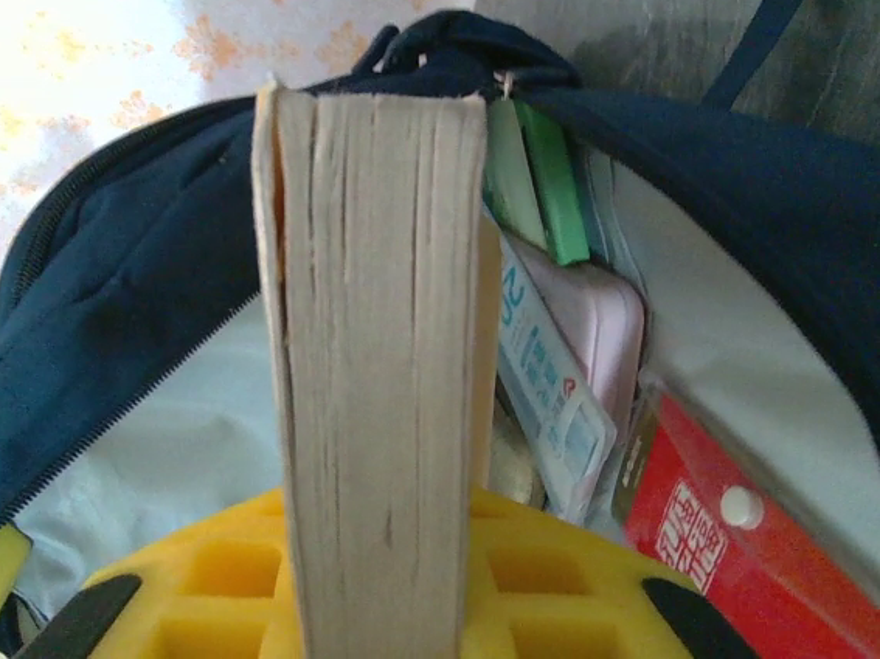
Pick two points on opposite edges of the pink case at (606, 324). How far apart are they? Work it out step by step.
Physical size ~ 3.8 cm
Edges: (570, 344), (643, 305)
Apparent size = sqrt((643 - 570)**2 + (344 - 305)**2) = 83 px
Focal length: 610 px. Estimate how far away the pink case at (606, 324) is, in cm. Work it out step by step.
Distance from the camera = focal length * physical size / apparent size = 610 * 3.8 / 83 = 27.9 cm
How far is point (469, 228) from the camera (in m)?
0.047
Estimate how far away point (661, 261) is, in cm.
27.1
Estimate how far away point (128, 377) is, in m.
0.181
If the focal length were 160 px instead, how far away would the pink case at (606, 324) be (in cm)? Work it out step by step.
Distance from the camera = focal length * physical size / apparent size = 160 * 3.8 / 83 = 7.3 cm
